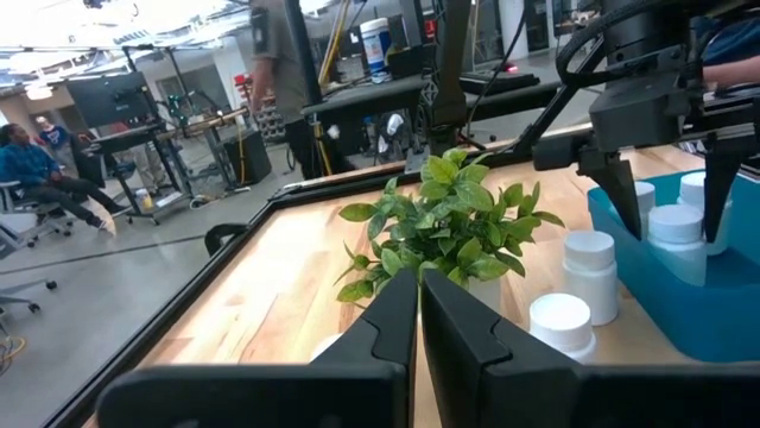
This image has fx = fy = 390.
Operator: The plant at x=453, y=230: nearer than 30 cm to the end effector's fingertips? Write 1 for yes and 0 for no.
Robot: 1
Operator: How much more forward travel do the fingers need to be level with the bottle at x=589, y=266?
Robot: 17 cm
Operator: Relative to my gripper, is the bottle at x=589, y=266 on the left or the right?
Robot: Right
Operator: Is my hand nearer to the round cap at x=673, y=219 or to the teal basket at x=705, y=316?
Robot: The teal basket
